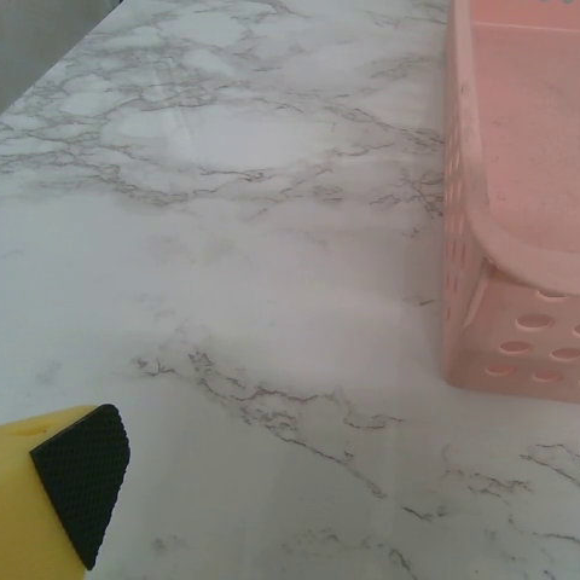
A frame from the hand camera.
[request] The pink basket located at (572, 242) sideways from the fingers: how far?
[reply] I'd say 3.6 inches right.
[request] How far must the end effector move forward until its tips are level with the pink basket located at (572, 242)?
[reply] Estimated 4.7 inches.
